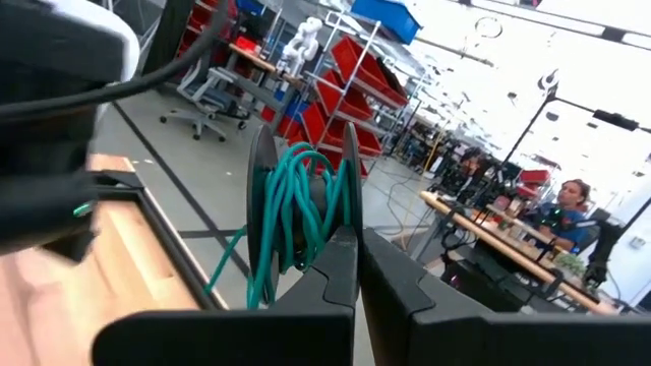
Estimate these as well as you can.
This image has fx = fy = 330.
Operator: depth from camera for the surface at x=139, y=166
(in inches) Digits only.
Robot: 91.1
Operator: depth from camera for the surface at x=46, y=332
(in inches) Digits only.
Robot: 13.5
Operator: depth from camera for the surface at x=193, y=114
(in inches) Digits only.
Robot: 139.1
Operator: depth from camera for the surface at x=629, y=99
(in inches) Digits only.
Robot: 139.9
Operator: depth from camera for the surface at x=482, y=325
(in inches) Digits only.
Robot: 1.5
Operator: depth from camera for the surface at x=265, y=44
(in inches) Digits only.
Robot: 158.1
